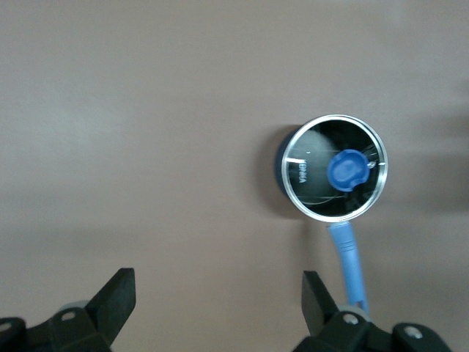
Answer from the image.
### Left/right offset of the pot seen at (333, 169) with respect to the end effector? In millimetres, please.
147 millimetres right

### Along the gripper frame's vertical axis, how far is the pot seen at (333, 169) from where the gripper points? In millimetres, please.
54 millimetres up

